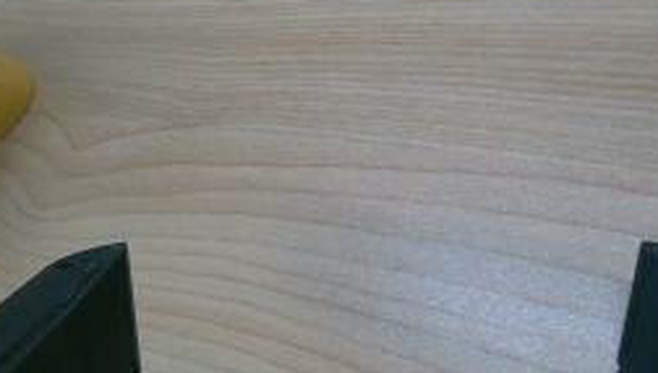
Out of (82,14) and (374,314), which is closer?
(374,314)

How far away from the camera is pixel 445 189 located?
0.429 ft

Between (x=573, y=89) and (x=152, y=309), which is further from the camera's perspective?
(x=152, y=309)

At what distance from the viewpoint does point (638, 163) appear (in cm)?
11.3

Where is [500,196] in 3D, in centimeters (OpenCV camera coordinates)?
(3.7, 0.2, 12.4)

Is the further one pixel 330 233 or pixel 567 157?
pixel 330 233

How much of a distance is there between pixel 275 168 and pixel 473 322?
0.231ft

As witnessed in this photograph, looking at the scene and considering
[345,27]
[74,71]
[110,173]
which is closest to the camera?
[345,27]

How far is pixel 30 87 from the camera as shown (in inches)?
9.52

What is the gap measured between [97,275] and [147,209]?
9.6cm

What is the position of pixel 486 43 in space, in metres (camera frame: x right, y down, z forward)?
(0.039, -0.035, 0.142)

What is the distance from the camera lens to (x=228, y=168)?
0.547 ft

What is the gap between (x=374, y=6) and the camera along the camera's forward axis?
0.167m

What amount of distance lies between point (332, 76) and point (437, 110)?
0.036 metres

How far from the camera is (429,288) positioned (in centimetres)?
12.2

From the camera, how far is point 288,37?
17.9 cm

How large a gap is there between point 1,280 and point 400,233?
14.7 centimetres

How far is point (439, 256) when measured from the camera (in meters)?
0.124

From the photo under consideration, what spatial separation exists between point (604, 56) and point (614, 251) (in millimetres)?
45

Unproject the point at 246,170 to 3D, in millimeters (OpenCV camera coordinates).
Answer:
(-23, -4, 163)

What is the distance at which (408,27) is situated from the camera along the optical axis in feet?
0.515

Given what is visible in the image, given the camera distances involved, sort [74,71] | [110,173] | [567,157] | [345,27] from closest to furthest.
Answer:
1. [567,157]
2. [345,27]
3. [110,173]
4. [74,71]

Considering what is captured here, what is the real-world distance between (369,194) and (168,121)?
0.084 meters
